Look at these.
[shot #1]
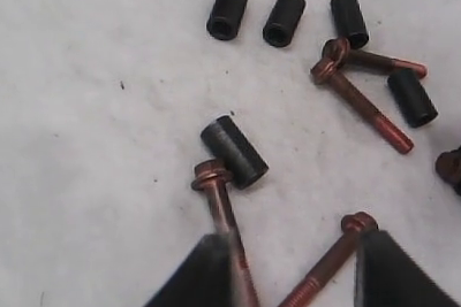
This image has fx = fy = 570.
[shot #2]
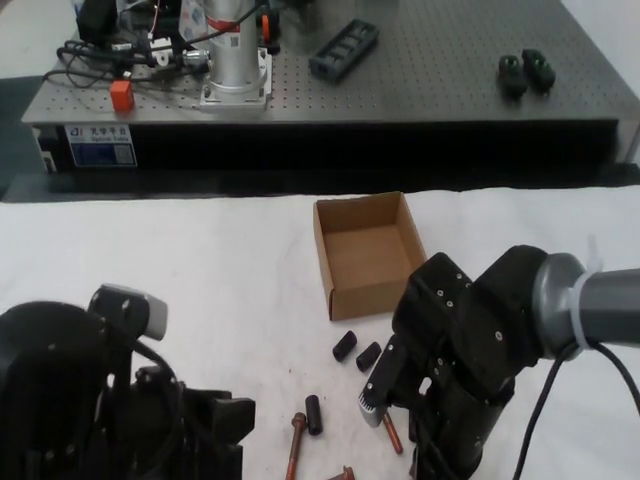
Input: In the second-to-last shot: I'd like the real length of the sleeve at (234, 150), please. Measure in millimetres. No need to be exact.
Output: Approx. 35mm
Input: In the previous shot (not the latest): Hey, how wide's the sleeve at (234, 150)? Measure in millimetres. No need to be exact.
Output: Approx. 16mm
